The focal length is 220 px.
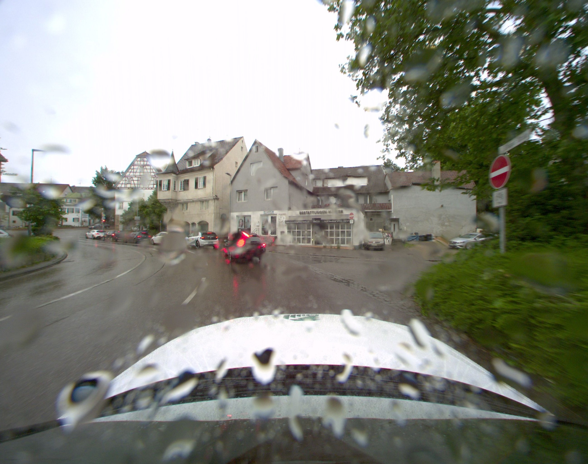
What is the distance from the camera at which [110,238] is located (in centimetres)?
3072

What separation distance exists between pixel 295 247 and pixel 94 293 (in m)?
14.7

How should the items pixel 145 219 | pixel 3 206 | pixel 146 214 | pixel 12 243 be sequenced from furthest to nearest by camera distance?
pixel 145 219
pixel 146 214
pixel 3 206
pixel 12 243

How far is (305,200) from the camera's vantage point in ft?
93.3

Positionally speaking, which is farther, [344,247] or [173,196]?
[173,196]

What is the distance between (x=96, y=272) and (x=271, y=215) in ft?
53.2

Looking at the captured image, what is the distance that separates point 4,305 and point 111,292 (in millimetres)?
7355

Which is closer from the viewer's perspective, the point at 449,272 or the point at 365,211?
the point at 449,272

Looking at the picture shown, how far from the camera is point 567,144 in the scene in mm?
3867

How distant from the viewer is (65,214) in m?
16.0

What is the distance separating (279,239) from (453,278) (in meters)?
20.0

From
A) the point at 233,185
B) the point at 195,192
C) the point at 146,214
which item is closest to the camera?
the point at 233,185

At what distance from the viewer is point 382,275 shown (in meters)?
8.05

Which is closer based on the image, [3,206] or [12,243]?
[12,243]

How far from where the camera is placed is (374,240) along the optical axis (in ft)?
64.7

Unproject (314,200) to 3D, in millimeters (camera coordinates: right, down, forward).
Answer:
(2372, -4259, 31761)

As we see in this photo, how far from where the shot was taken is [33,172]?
18.1 m

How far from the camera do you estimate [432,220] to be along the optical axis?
26.9 m

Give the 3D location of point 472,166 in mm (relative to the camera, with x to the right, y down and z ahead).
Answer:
(4810, -1736, 6059)

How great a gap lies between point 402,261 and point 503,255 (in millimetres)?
10036

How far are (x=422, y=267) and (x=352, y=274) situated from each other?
315 centimetres

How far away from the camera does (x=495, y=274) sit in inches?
114

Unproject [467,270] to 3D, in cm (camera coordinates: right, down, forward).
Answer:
(287, 67, 373)
